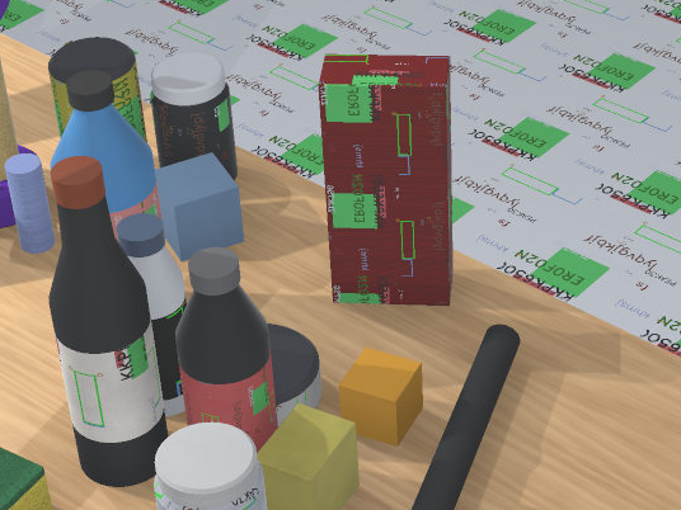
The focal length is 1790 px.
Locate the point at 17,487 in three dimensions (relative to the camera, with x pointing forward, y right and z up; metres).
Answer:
(1.112, -0.201, -0.145)

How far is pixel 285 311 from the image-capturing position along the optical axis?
129.6 centimetres

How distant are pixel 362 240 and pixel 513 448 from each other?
7.51 inches

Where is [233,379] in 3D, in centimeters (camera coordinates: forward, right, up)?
(107.8, -6.5, -7.5)

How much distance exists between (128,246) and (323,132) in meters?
0.16

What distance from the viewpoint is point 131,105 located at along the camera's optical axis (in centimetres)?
136.0

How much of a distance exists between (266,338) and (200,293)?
53mm

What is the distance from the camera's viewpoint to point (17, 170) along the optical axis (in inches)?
52.09

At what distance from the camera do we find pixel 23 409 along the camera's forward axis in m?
1.23

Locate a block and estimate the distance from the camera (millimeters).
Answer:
(381, 396), 1159 millimeters

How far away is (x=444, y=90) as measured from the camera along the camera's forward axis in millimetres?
1178

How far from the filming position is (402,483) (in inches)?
45.39

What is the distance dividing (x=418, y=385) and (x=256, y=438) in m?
0.13

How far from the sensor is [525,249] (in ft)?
8.51

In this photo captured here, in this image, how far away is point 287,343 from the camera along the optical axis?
3.985 ft

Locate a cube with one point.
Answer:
(198, 206)

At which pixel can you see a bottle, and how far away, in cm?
(225, 350), 106.7 cm

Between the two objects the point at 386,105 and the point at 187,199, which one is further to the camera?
the point at 187,199
